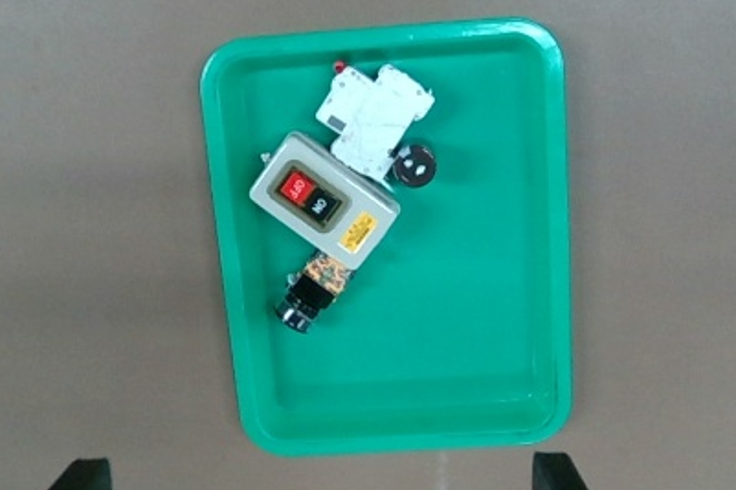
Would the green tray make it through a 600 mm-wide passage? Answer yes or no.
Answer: yes
